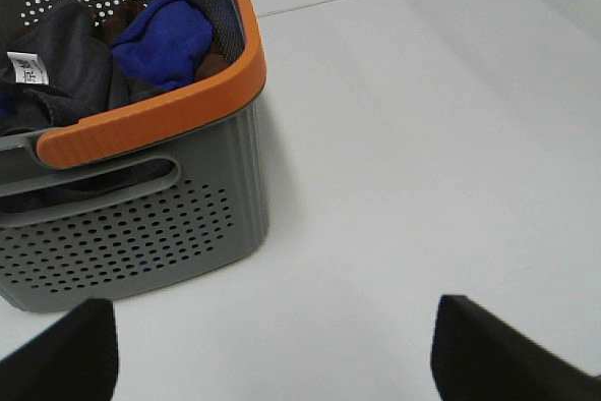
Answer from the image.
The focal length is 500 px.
the towel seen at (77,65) depth along approach from the jaw tips ... 0.406 m
gripper-frame up/down to the towel ... 0.021 m up
sideways alignment to the towel ... 0.184 m left
